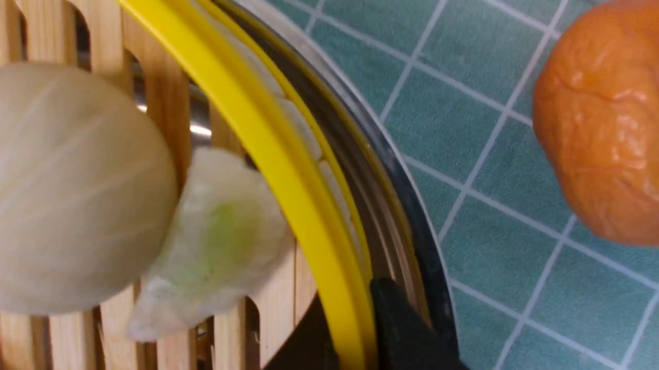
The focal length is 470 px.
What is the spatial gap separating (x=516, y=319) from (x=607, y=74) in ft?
0.351

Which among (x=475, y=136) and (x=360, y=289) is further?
(x=475, y=136)

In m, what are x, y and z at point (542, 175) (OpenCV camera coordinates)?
(0.090, -0.008, 0.207)

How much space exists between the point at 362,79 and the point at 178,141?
0.369ft

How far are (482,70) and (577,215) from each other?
0.241 ft

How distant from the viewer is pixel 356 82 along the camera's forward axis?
20.8 cm

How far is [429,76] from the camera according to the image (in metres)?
0.208

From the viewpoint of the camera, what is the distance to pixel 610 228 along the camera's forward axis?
0.178 m

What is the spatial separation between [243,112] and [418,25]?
0.160 meters

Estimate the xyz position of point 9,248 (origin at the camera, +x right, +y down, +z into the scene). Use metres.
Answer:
(-0.066, 0.011, 0.094)

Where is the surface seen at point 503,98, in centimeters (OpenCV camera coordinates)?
(7.3, -4.2, 20.7)

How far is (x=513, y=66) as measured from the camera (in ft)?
0.681

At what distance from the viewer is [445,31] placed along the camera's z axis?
0.684 feet

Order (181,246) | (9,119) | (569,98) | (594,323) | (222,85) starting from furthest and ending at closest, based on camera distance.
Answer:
1. (594,323)
2. (569,98)
3. (181,246)
4. (9,119)
5. (222,85)

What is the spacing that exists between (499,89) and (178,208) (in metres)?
0.153

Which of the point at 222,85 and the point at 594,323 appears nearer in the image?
the point at 222,85

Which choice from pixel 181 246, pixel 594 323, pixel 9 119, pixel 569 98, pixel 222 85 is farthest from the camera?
pixel 594 323

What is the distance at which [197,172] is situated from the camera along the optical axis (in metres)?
0.112

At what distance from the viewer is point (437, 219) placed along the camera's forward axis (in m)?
0.207

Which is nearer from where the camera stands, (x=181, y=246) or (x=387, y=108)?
(x=181, y=246)

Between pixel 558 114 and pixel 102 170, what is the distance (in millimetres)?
156

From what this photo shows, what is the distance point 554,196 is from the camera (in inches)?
8.13

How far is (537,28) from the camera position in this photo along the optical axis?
20.7 cm
